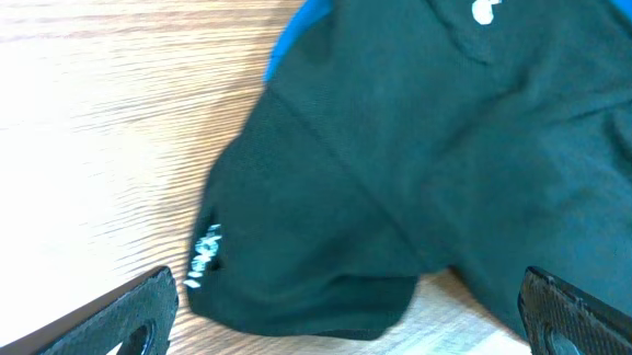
If the gripper were to line up with the dark garment at 555,130, would it shift left or right?

Right.

How far forward must the end effector still travel before its fingertips draw level with the dark garment at 555,130?

213 mm.

